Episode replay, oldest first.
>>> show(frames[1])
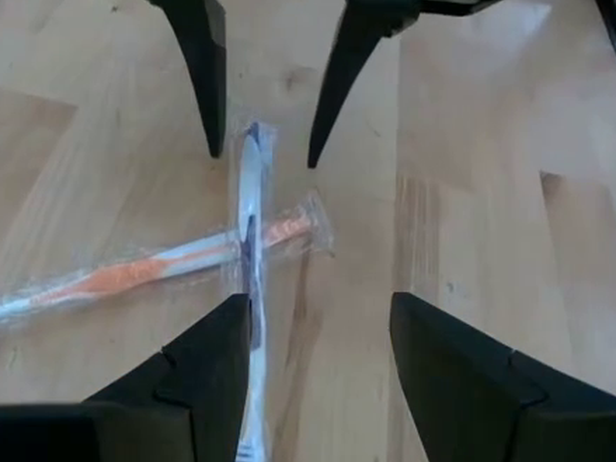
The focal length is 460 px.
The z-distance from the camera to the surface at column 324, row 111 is 20.2cm.
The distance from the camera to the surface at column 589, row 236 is 27.6cm.
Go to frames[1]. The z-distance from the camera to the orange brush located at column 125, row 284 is 20.1cm.
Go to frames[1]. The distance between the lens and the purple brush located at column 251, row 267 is 21.9cm.
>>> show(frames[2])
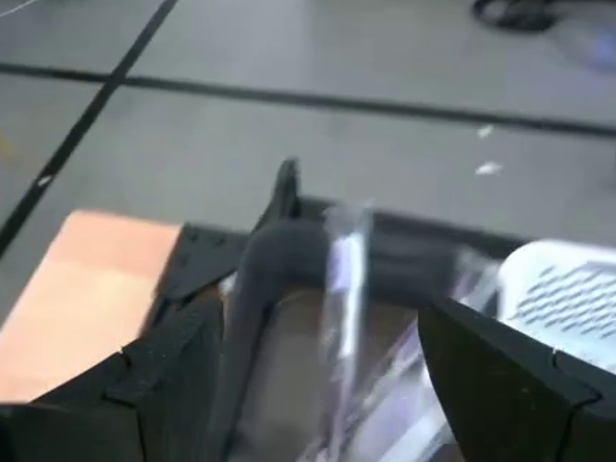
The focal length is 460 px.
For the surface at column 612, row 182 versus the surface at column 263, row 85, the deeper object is the surface at column 263, row 85.
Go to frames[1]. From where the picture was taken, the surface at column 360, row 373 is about 20.3cm away.
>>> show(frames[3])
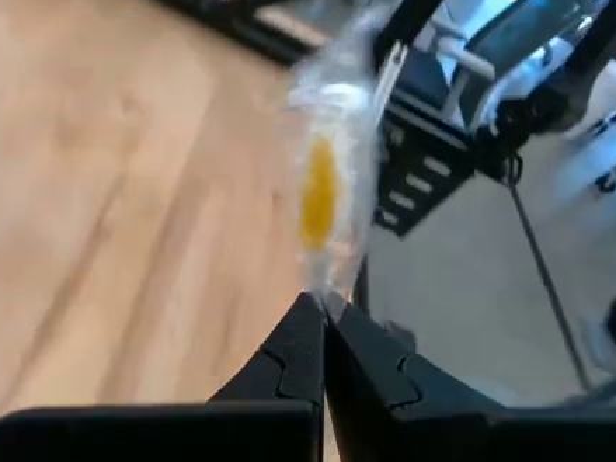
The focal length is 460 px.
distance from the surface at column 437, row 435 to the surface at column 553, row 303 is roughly 255.8cm
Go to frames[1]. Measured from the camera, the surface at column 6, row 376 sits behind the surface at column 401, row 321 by 7.3cm.
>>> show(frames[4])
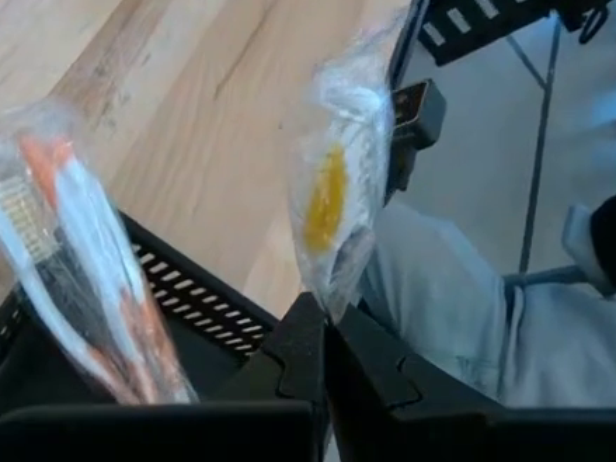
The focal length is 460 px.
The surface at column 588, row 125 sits 301.9cm from the camera.
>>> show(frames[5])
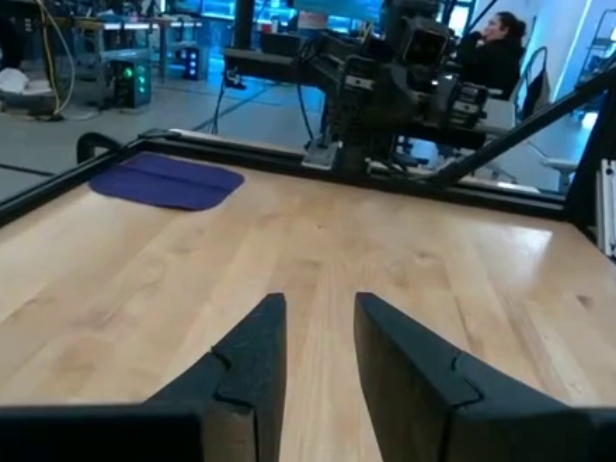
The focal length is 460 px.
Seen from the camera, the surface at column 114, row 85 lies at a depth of 460.8cm.
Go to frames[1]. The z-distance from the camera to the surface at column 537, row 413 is 5.8cm.
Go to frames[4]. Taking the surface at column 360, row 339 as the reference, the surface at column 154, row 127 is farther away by 16.3cm.
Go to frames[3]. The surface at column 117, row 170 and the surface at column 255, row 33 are 33.8cm apart.
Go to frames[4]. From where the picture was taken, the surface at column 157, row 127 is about 24.6cm away.
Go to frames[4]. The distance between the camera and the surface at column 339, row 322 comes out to 8.9cm.
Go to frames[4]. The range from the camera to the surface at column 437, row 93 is 33.3cm.
